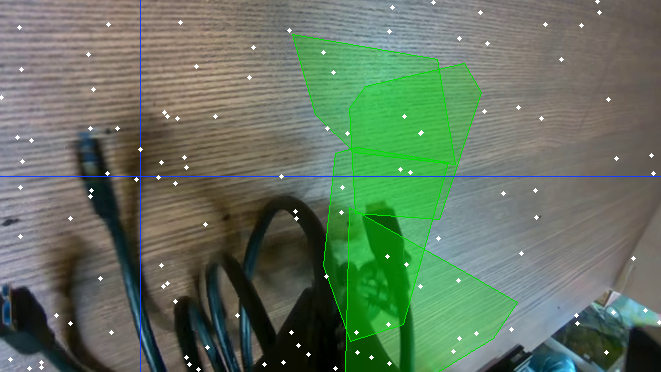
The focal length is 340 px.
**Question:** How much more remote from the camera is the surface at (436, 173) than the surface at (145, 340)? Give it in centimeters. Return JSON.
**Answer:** {"estimate_cm": 7.4}

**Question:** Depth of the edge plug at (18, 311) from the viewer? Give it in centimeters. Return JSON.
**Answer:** {"estimate_cm": 12.0}

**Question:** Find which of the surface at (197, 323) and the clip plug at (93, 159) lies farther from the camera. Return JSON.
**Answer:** {"estimate": "surface at (197, 323)"}

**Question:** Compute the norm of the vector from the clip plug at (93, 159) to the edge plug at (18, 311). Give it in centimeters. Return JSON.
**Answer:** {"estimate_cm": 6.2}

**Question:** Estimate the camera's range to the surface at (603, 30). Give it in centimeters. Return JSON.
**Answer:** {"estimate_cm": 26.5}

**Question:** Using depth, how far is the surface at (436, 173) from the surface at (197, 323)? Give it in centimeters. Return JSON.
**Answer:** {"estimate_cm": 16.8}

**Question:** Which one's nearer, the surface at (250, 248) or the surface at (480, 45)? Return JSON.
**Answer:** {"estimate": "surface at (250, 248)"}

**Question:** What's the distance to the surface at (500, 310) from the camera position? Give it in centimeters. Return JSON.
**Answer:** {"estimate_cm": 40.2}

